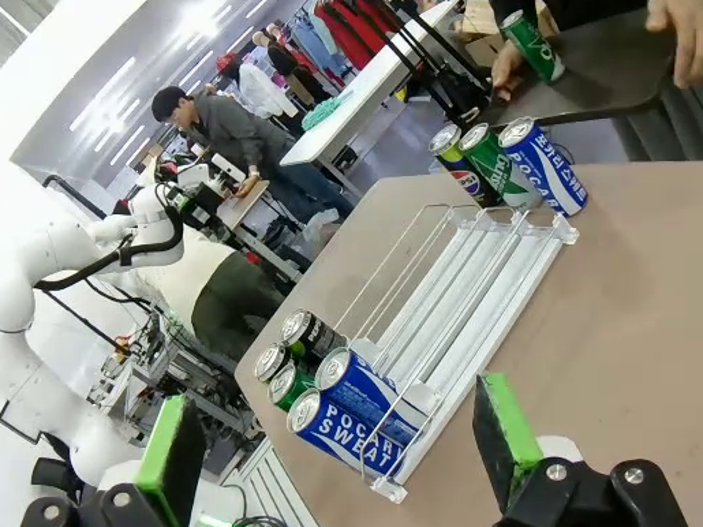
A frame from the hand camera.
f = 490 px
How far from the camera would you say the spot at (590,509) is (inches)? 3.8 in
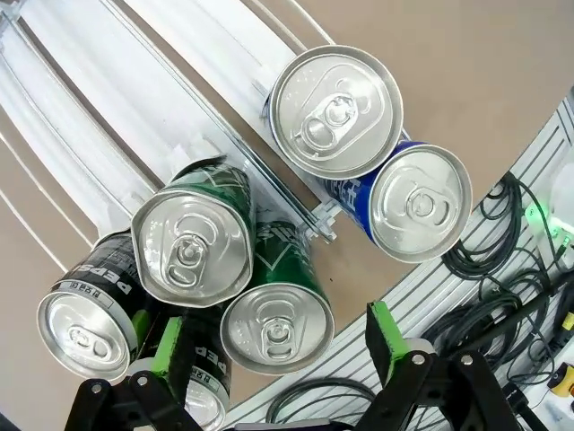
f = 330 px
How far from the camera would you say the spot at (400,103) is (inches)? 4.4 in
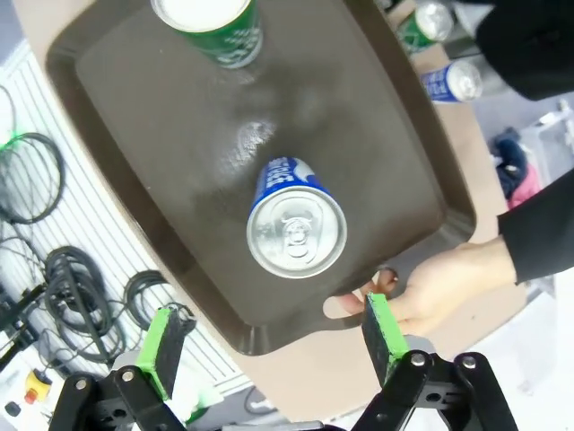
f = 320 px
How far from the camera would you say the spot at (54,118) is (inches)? 22.4 in
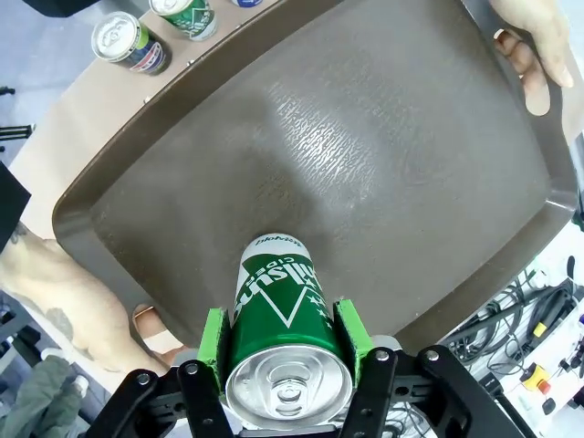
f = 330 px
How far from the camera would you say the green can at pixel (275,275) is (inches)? 6.9 in
